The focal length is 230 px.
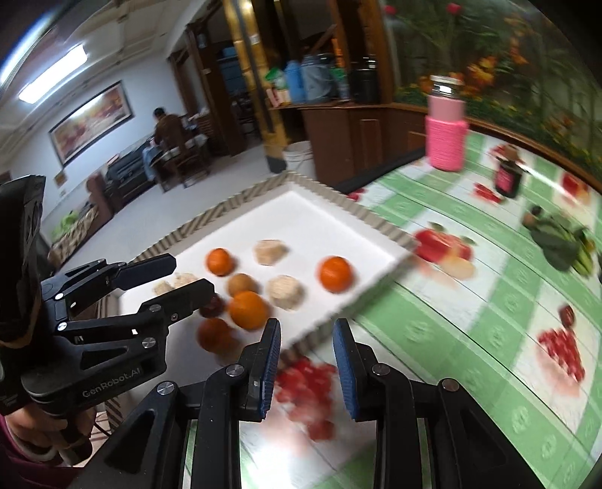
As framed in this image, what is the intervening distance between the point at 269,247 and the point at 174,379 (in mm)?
166

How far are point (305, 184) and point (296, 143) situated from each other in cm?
181.9

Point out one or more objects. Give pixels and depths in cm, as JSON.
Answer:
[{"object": "bench", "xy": [470, 301], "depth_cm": 18.2}]

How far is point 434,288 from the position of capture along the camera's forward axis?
20.4 centimetres

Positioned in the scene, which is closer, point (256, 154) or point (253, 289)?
point (253, 289)

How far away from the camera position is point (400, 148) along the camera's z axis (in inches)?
46.72

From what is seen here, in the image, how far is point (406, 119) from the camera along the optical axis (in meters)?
1.01

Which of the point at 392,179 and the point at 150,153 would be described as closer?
the point at 392,179

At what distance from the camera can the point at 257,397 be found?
69 mm

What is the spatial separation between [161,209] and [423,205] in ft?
9.82

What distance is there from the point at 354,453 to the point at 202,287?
157 millimetres

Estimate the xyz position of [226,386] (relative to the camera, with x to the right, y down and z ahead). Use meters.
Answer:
(-0.026, 0.040, 0.068)

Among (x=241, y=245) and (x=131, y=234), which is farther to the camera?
(x=131, y=234)

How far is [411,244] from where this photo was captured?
202 millimetres

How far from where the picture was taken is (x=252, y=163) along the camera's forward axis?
2747 mm

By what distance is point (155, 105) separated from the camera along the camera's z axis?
300.6 centimetres

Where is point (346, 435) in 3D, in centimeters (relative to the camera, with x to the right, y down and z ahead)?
(3.1, 12.1, 13.4)

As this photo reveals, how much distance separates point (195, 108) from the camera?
3.39 meters
